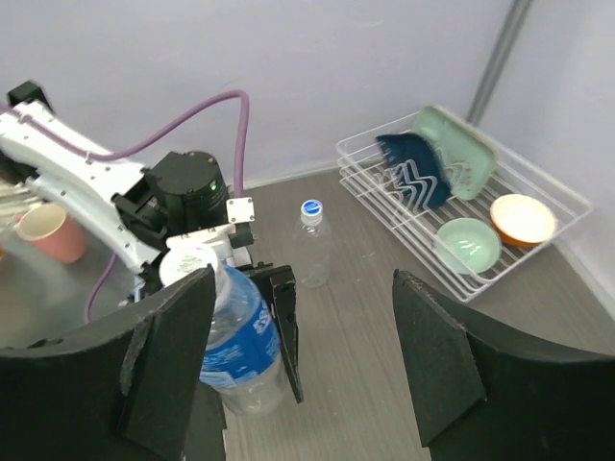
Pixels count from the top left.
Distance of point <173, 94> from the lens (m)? About 0.714 meters from the camera.
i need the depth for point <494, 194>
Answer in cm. Maybe 82.8 centimeters.
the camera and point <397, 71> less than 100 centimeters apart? yes
